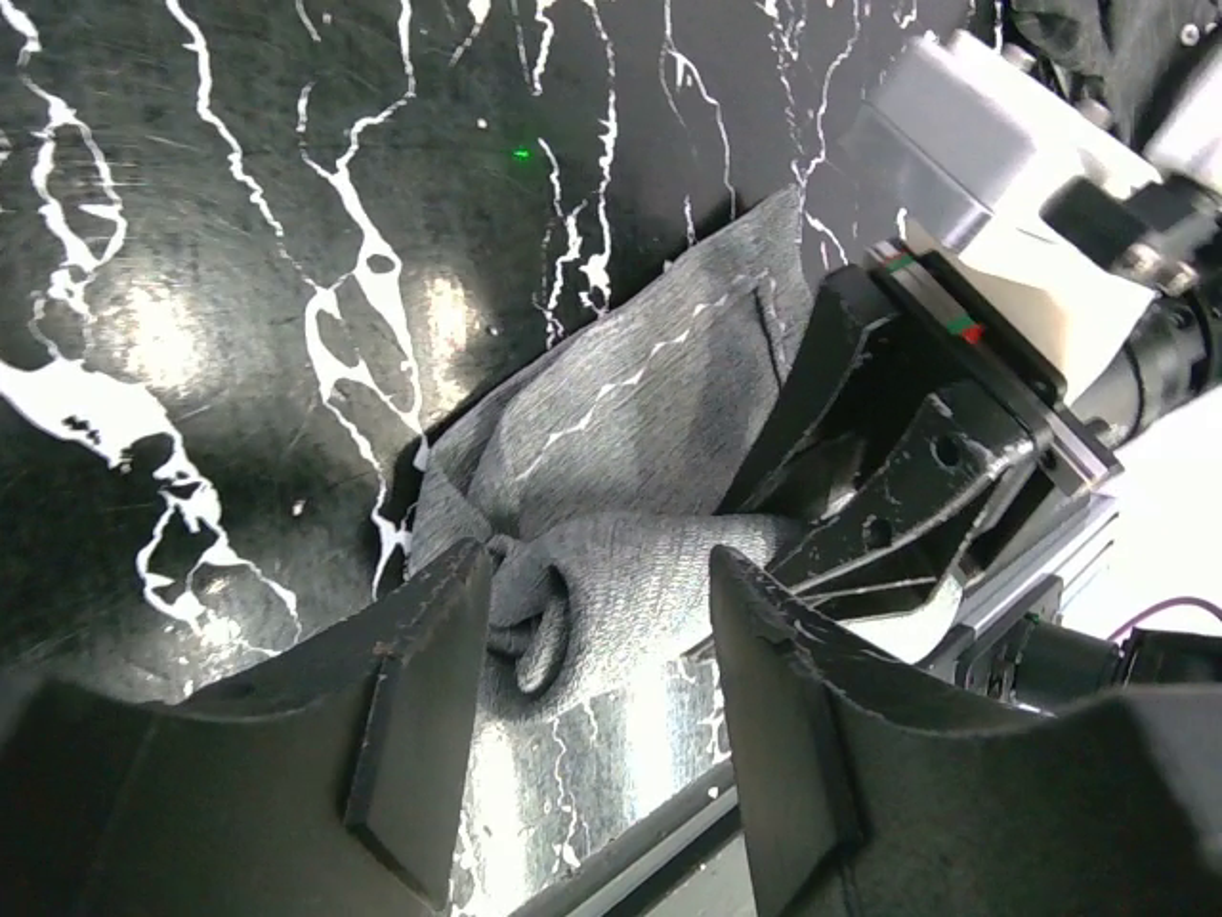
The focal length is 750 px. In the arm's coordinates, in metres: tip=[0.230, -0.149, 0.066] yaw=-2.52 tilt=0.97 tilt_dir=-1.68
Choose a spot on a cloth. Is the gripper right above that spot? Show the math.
Cloth: at (592, 469)
Spot straight below the gripper: (459, 511)
Gap right in the image ≈ 0.049 m
Gap up in the image ≈ 0.003 m
Image right, in the arm's axes = (cos(yaw), sin(yaw)) = (cos(-2.52), sin(-2.52)) = (-0.813, -0.582)
Image up, in the arm's axes = (-sin(yaw), cos(yaw)) = (0.582, -0.813)
Move = gap right × image right + gap up × image up = 0.049 × (-0.813, -0.582) + 0.003 × (0.582, -0.813) = (-0.038, -0.031) m
New position = tip + move = (0.230, -0.149) + (-0.038, -0.031) = (0.192, -0.180) m
Length of the move = √((-0.038)² + (-0.031)²) = 0.049 m
Lined up (within 0.02 m)? 0.049 ≥ 0.02, so no
